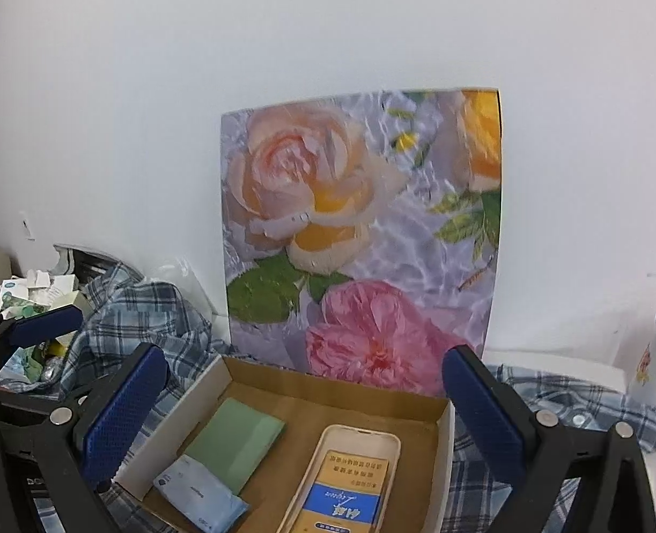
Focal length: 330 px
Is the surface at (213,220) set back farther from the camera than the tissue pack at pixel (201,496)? Yes.
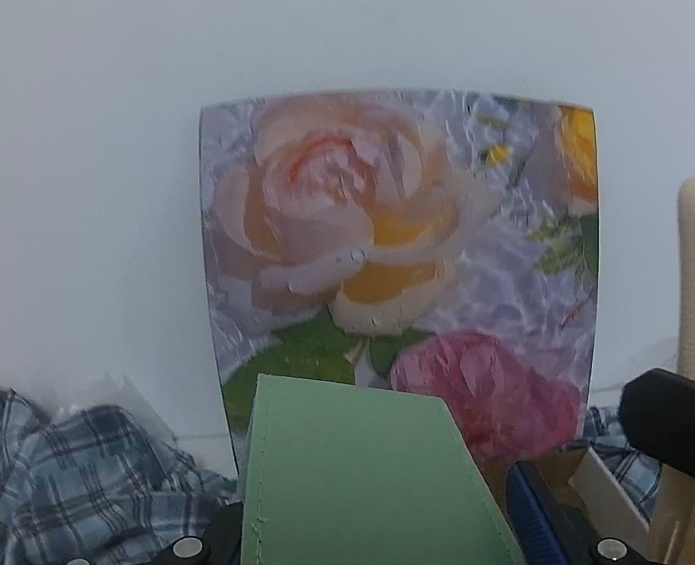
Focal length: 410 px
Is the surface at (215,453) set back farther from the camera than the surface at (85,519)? Yes.
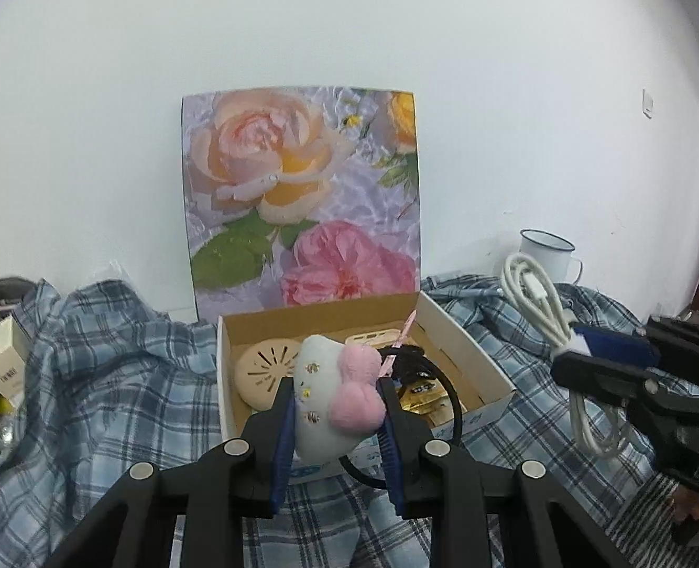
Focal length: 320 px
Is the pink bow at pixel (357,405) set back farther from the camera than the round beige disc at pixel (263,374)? No.
